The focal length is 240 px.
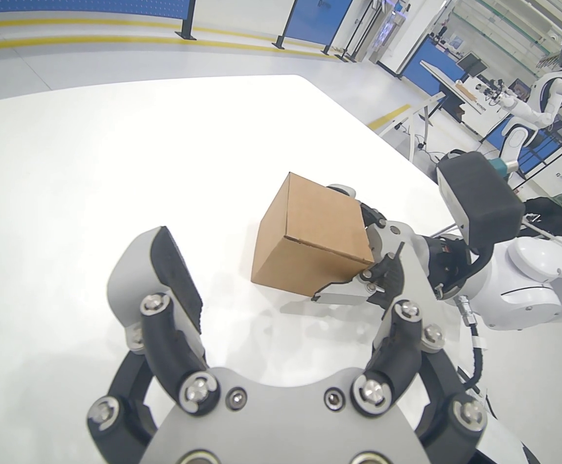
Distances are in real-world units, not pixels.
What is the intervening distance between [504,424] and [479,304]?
1.493 metres

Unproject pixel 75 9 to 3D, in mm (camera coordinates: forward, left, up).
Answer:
(1381, 1335, 1441)

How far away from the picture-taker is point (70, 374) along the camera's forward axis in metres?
0.139

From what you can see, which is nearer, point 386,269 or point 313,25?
point 386,269

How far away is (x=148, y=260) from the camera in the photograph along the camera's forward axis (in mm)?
81

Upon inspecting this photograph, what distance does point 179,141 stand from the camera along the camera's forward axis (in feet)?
0.998

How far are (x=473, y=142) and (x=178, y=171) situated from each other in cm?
519.1

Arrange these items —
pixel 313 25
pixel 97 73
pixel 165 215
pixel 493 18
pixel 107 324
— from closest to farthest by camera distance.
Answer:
1. pixel 107 324
2. pixel 165 215
3. pixel 97 73
4. pixel 313 25
5. pixel 493 18

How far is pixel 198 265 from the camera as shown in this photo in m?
0.218

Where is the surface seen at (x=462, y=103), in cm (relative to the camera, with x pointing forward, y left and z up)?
(174.8, -144.0, 102.9)

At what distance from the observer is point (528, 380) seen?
4.080ft

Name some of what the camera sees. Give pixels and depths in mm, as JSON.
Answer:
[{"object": "carton", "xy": [310, 235], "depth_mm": 183}]

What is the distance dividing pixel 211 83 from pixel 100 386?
1.533ft

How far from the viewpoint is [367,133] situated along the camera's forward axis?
0.607m

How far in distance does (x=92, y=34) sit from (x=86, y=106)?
1.972 meters

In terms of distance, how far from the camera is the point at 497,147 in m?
3.879

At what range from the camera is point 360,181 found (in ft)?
1.449

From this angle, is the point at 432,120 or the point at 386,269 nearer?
the point at 386,269
